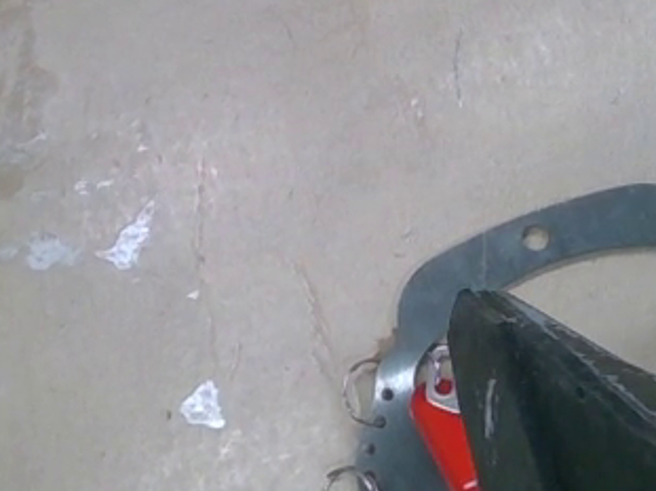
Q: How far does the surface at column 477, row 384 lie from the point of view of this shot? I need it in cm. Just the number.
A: 14.4
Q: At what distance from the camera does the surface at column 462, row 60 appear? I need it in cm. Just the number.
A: 34.7
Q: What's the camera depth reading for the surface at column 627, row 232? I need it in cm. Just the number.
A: 32.6
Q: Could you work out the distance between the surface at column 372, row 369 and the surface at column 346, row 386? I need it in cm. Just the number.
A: 1.1
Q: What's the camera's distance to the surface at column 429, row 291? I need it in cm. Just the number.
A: 33.5
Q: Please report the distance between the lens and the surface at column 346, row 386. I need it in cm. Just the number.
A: 33.4
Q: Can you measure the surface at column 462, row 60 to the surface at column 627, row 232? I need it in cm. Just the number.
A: 8.6
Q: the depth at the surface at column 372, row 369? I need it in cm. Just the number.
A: 33.4
